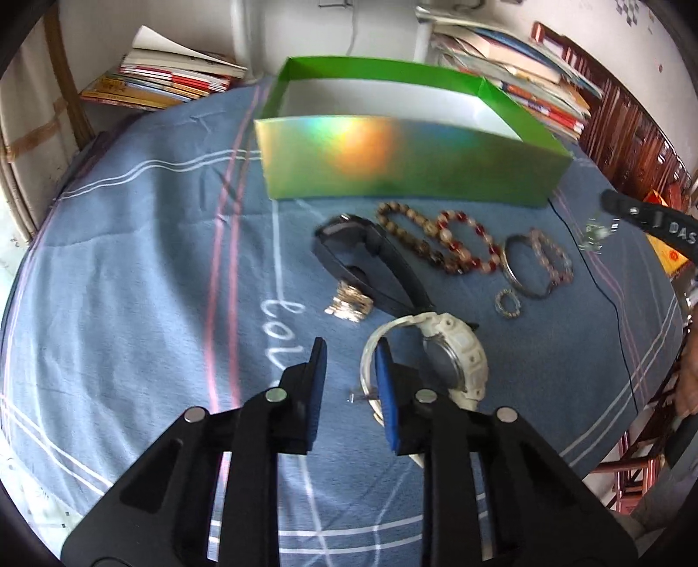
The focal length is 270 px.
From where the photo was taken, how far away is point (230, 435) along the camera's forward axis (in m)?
0.064

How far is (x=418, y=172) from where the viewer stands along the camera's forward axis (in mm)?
190

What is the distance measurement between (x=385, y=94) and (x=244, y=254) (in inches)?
11.37

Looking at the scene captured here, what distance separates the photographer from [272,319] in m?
0.155

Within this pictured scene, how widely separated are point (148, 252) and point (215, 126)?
0.668 ft

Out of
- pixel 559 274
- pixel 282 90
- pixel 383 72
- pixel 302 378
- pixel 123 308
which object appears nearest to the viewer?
pixel 302 378

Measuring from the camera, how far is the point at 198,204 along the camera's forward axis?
203 millimetres

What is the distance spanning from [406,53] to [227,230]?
56.5 centimetres

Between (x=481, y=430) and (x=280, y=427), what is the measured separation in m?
0.060

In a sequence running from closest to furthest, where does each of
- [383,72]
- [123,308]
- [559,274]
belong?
[123,308]
[559,274]
[383,72]

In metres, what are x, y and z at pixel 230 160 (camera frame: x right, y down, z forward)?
(-0.120, -0.118, 0.235)

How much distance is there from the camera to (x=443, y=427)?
6.2 cm

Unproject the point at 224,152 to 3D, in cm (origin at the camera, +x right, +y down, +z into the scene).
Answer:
(-13.3, -13.3, 24.3)

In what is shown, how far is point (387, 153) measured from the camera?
0.173 metres

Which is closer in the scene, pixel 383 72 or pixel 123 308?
pixel 123 308

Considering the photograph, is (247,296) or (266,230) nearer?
(247,296)

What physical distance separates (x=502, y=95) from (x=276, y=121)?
0.974ft

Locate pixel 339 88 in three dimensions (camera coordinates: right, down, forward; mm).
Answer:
(-12, -247, 290)

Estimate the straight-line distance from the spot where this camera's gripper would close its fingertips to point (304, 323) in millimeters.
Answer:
36

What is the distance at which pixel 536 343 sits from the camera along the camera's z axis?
0.500 feet

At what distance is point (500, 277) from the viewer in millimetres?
180

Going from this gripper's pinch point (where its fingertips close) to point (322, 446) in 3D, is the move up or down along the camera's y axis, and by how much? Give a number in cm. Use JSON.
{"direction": "down", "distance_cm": 5.3}

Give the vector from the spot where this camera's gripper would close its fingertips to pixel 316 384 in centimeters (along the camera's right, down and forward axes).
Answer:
(-1.1, 0.3, -4.1)

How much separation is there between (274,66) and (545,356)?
0.650 meters

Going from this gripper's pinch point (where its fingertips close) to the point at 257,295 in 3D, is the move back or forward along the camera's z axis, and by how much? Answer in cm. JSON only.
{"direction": "forward", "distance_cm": 3.2}

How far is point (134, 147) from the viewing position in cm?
26.2

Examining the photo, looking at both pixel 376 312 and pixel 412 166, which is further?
pixel 412 166
